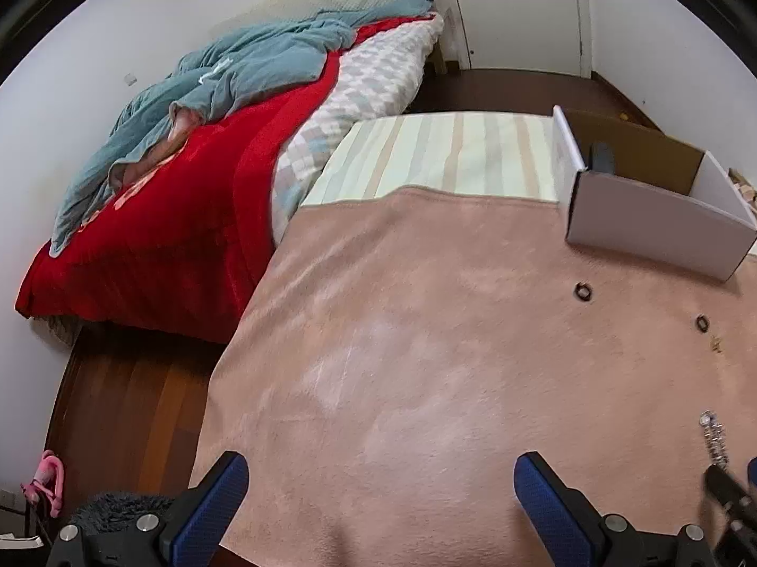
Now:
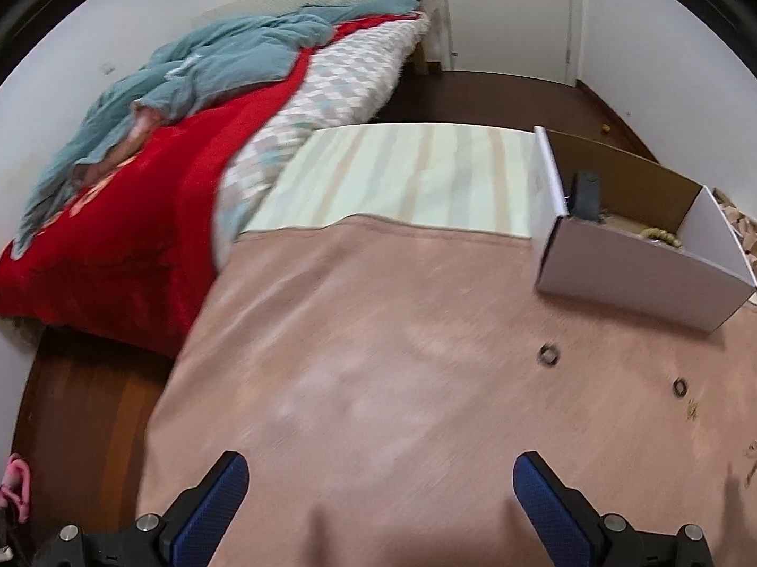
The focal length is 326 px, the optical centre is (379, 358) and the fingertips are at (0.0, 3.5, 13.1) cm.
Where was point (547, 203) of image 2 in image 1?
[569, 166]
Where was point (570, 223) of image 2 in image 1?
[588, 176]
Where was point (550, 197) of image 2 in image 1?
[571, 159]
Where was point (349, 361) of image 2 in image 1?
[410, 302]
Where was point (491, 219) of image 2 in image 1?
[523, 188]
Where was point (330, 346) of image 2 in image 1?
[391, 291]
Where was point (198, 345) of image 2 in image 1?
[261, 302]
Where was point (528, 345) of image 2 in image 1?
[564, 284]
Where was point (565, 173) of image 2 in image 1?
[582, 144]
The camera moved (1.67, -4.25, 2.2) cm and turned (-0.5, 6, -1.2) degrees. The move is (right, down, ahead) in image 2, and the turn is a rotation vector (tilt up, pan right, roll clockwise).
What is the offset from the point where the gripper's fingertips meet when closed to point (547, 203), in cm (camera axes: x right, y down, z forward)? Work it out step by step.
Match in image 1: (569, 166)
Lens distortion: too large to triangulate
Depth ≈ 16.4 cm
Right of the camera ≈ 10.3 cm
Down from the camera ≈ -9.5 cm
Offset = (right, down, depth) - fingertips = (10.3, -9.5, 16.4) - (0.0, 3.5, 13.1) = (10.3, -13.0, 3.3) cm
Would closing now pinch that exact spot? no
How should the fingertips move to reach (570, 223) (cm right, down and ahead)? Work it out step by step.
Match in image 1: (588, 176)
Lens distortion: too large to triangulate
Depth ≈ 14.2 cm
Right of the camera ≈ 10.2 cm
Down from the camera ≈ -7.2 cm
Offset = (right, down, depth) - fingertips = (10.2, -7.2, 14.2) - (0.0, 3.5, 13.1) = (10.2, -10.7, 1.1) cm
Would closing now pinch that exact spot? no
